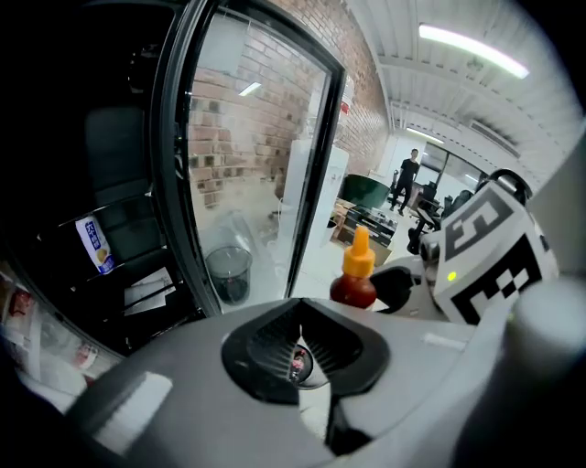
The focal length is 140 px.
**Is the surface at x=349, y=219 at a shallower depth than the surface at x=290, y=107?**
No

**The surface at x=308, y=291 — depth in feet? Round it.**
3 ft

**How much is the distance from the surface at x=349, y=219 to the surface at x=370, y=203 in feet? Round it.**
3 ft

**Please estimate how far the surface at x=308, y=291 lies from the surface at x=290, y=107. (in feet) Round it.**
3 ft

**Distance of the surface at x=376, y=142 from the lens in feet? Round it.**
8 ft

**In this picture, how far from the camera is the surface at x=377, y=230 in feet? Round it.**
4 ft

**the camera and the surface at x=354, y=181 more than 9 ft apart?**
No

**how far the surface at x=354, y=181 from the surface at x=376, y=142
(in feet) Round it.**
6 ft

